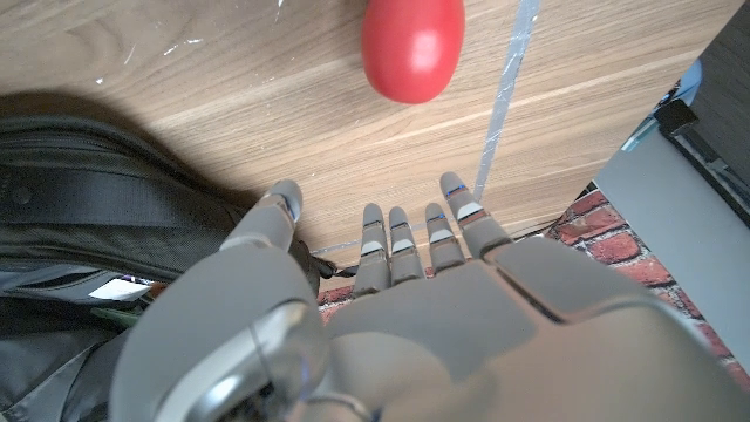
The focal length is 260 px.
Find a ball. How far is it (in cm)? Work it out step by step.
Position in the image: (410, 48)
Endpoints: (361, 52), (459, 52)
Size in the image = 459 - 361 = 98 px
Physical size: about 6.6 cm
Distance = focal length * physical size / size in the image = 260 * 6.6 / 98 = 17.5 cm
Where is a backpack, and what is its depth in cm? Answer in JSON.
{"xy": [107, 211], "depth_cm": 21.2}
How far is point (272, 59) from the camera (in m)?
0.224
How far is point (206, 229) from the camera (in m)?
0.260
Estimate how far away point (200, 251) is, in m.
0.257
